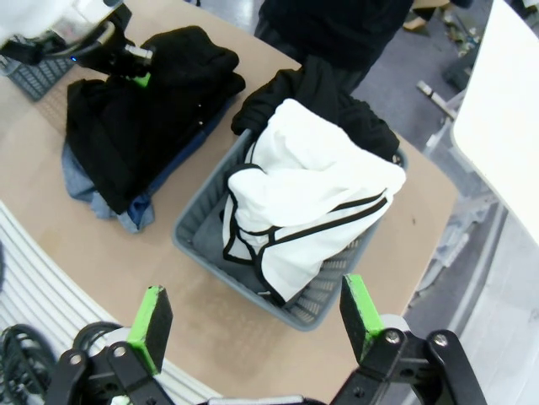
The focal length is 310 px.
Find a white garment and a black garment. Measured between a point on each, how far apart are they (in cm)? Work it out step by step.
White garment: pixel (307, 191), depth ~ 38.1 cm
Black garment: pixel (128, 130), depth ~ 42.3 cm
Difference across the image ~ 28.0 cm
Depth difference = 42.3 - 38.1 = 4.2 cm
Total distance = sqrt(difference across the image**2 + depth difference**2) = sqrt(28.0**2 + 4.2**2) = 28.3 cm
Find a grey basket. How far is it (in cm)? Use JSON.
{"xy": [306, 314], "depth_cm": 41.2}
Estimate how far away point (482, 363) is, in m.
1.116
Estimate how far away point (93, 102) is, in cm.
44.3
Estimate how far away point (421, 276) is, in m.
0.535
